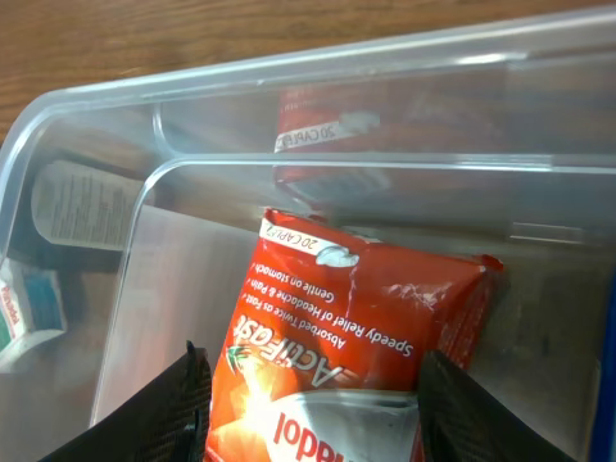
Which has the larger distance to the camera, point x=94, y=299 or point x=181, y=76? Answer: point x=94, y=299
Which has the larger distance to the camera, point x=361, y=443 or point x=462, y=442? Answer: point x=361, y=443
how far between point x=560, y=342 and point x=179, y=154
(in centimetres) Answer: 11.5
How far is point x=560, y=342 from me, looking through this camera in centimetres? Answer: 11.5
